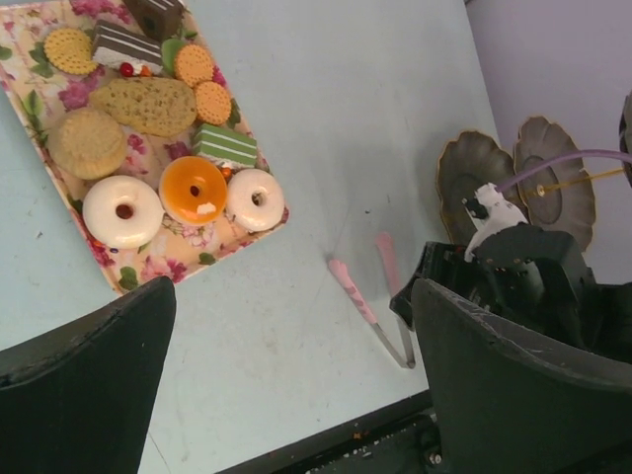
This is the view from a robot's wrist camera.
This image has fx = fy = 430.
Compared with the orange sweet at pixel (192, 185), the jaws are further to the right in the image.
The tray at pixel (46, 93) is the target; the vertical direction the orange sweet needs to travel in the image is up.
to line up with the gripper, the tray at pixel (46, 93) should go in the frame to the right.
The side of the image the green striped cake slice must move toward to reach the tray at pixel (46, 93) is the left.
